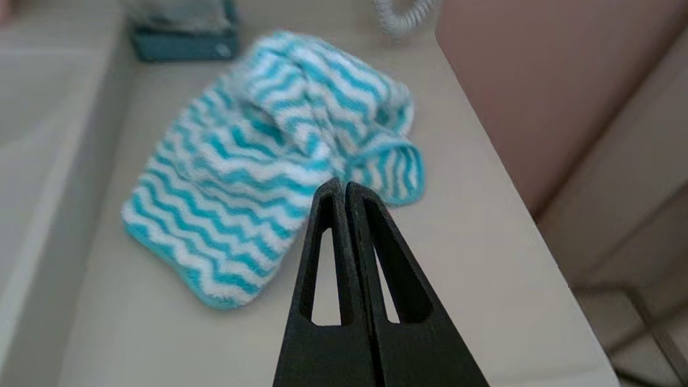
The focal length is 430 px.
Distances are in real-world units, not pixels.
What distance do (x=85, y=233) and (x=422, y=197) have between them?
27.8cm

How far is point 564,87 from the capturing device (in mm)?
619

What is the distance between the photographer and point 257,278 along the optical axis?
0.922ft

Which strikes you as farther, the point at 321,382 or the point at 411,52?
the point at 411,52

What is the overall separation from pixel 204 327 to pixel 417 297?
23.7 cm

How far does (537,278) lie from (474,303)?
5.9 centimetres

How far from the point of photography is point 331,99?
31.2 centimetres

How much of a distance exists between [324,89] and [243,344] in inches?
7.40

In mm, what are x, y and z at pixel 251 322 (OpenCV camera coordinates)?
(-66, 91, 293)

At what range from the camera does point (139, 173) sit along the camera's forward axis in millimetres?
368

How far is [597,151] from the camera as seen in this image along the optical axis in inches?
26.98

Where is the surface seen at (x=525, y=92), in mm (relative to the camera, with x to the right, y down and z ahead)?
(253, -140, 617)

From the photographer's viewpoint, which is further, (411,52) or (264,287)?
(411,52)

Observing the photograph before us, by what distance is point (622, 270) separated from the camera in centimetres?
73.2

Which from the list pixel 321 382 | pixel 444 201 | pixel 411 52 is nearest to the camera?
pixel 321 382

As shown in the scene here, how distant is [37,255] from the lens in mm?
256

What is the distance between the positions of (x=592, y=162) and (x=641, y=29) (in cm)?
20.9

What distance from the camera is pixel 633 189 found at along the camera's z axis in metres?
0.647

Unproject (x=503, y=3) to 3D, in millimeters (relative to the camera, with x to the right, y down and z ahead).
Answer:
(184, -219, 512)

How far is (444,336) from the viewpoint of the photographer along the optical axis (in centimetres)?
7.9

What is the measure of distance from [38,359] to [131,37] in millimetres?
327

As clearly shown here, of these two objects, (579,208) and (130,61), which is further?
(579,208)

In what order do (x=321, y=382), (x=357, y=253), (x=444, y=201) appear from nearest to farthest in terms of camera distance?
(x=321, y=382) → (x=357, y=253) → (x=444, y=201)
